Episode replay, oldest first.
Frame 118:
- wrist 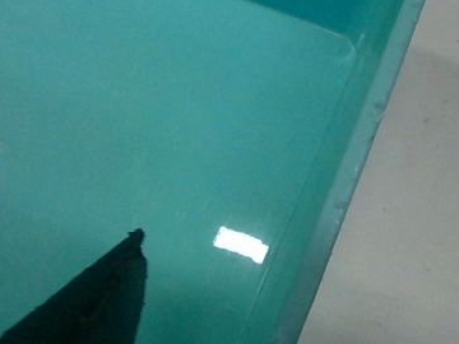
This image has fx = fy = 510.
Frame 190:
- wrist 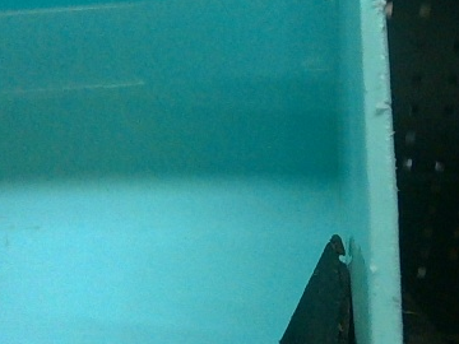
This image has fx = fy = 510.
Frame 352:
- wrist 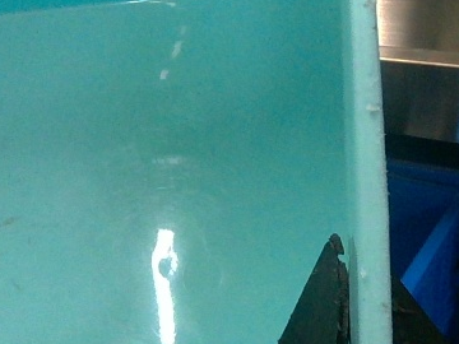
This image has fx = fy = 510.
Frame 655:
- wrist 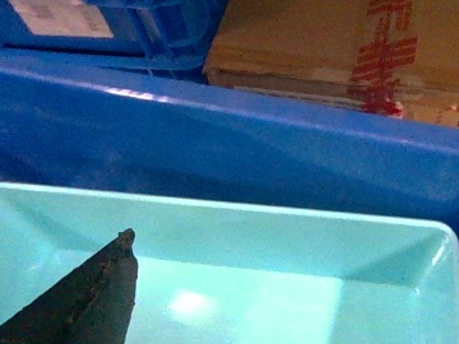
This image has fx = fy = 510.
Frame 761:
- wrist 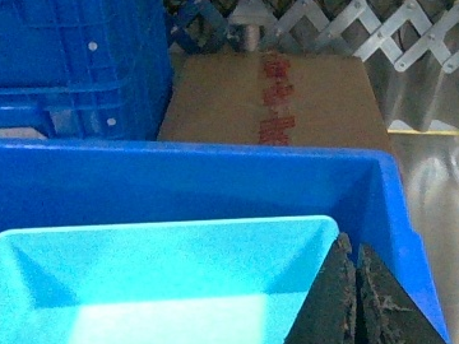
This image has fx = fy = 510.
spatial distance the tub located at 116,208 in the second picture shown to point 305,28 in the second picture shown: 0.09 m
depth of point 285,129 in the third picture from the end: 0.17 m
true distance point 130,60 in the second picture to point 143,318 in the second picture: 0.09 m
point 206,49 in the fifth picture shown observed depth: 1.14 m
